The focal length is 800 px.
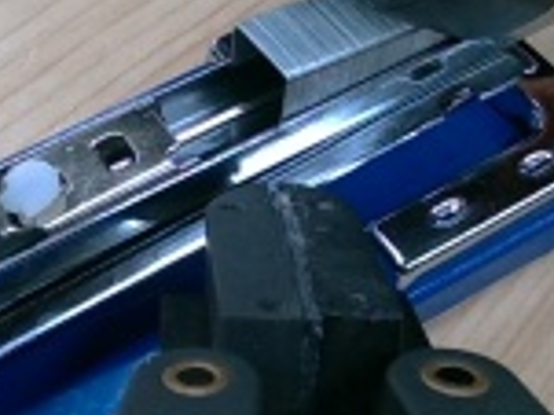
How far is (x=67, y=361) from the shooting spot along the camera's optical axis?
0.319 ft

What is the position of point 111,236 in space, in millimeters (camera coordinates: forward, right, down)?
(101, -21, 4)

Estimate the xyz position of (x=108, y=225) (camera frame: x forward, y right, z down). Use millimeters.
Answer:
(99, -22, 2)

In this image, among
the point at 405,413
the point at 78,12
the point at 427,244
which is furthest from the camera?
the point at 78,12

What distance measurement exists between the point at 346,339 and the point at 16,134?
97 mm

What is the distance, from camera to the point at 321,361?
0.066 meters

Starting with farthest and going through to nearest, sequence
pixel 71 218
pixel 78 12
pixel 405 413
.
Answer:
1. pixel 78 12
2. pixel 71 218
3. pixel 405 413

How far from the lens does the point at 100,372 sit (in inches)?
3.85

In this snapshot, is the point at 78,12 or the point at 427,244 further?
the point at 78,12

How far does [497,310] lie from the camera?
0.420 feet

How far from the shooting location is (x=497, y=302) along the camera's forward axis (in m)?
0.129

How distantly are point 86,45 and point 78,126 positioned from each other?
0.061 metres

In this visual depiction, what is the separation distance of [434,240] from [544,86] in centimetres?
3.7

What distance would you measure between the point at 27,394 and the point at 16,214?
0.023 m

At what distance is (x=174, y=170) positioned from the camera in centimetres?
10.1

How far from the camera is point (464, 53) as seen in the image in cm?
12.9

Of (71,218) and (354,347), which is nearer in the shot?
(354,347)

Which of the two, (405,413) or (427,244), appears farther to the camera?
(427,244)

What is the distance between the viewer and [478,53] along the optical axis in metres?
0.130

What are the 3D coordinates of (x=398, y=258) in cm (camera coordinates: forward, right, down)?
(11.3, 1.6, 0.7)

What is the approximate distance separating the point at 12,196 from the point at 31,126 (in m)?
0.054

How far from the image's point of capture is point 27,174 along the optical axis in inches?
3.77

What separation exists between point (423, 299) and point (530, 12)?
42 mm
